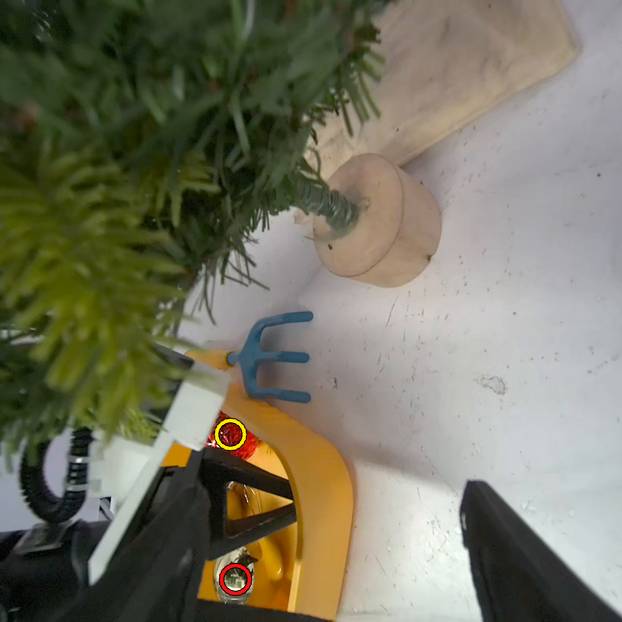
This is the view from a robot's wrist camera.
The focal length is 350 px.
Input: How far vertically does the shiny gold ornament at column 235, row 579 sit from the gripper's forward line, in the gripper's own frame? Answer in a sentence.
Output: The gripper's vertical error to the shiny gold ornament at column 235, row 579, expressed in its own frame, is 24.8 cm down.
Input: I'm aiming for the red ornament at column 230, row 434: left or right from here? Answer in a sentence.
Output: Measured against the claw, the red ornament at column 230, row 434 lies left.
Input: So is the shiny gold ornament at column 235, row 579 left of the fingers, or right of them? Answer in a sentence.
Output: Horizontally, the shiny gold ornament at column 235, row 579 is offset from the gripper to the left.
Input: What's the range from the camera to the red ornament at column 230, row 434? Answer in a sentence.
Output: From the viewpoint of this photo, the red ornament at column 230, row 434 is 32.9 cm away.
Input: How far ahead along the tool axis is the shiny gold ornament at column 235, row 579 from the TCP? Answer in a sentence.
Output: In the gripper's forward direction, the gap from the tips to the shiny gold ornament at column 235, row 579 measures 10.9 cm.
